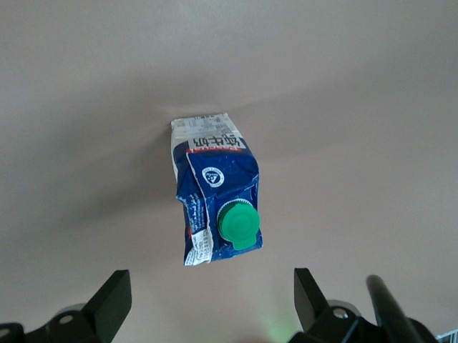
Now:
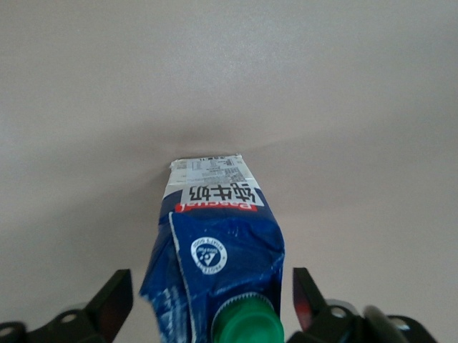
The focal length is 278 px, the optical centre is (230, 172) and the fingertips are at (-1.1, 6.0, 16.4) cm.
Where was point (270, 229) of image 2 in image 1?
[250, 161]
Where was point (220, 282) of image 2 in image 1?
[221, 190]
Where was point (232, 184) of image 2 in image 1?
[222, 135]
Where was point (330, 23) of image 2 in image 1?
out of view
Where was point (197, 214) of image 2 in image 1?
[203, 153]
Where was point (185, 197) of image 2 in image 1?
[192, 145]
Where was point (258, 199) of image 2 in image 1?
[242, 144]
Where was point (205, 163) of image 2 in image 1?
[199, 121]
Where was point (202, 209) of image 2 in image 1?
[205, 151]
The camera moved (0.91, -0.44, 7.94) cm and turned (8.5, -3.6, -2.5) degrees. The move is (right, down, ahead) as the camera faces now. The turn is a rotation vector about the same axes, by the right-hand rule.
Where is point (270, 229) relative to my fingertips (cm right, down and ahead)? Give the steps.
Same point in image 1: (250, 161)
Lens distortion: small
With the camera's turn undone = (250, 161) rotated by (-8.5, 3.6, 2.5) degrees = (267, 204)
Shift in y = 204 − 229 = -25 px
Pixels from centre = 204 − 172 = 32 px
Depth = (focal length × move down − pixels from centre × move ahead) ÷ shift = (278 × (-0.44) − 32 × 7.94) ÷ (-25) = (-122.32 − 254.08) ÷ (-25) = -376.4 ÷ (-25) = 15.1 cm
Right of the camera = (x − centre x) × depth ÷ focal length = (270 − 230) × 15.1 ÷ 278 = 2.2 cm
Down from the camera = (y − centre y) × depth ÷ focal length = (229 − 172) × 15.1 ÷ 278 = 3.1 cm
Offset = (right, down, depth) − fingertips = (2.2, 3.1, 15.1) − (-1.1, 6.0, 16.4) = (3.3, -2.9, -1.3) cm
Between the fingers? no
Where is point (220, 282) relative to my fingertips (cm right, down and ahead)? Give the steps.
Same point in image 1: (221, 190)
Lens distortion: small
With the camera's turn undone = (221, 190) rotated by (-8.5, 3.6, 2.5) degrees = (237, 232)
Shift in y = 232 − 282 = -50 px
Pixels from centre = 232 − 172 = 60 px
Depth = (focal length × move down − pixels from centre × move ahead) ÷ shift = (278 × (-0.44) − 60 × 7.94) ÷ (-50) = (-122.32 − 476.4) ÷ (-50) = -598.72 ÷ (-50) = 12.0 cm
Right of the camera = (x − centre x) × depth ÷ focal length = (220 − 230) × 12.0 ÷ 278 = -0.4 cm
Down from the camera = (y − centre y) × depth ÷ focal length = (282 − 172) × 12.0 ÷ 278 = 4.7 cm
Offset = (right, down, depth) − fingertips = (-0.4, 4.7, 12.0) − (-1.1, 6.0, 16.4) = (0.7, -1.3, -4.4) cm
Between the fingers? maybe
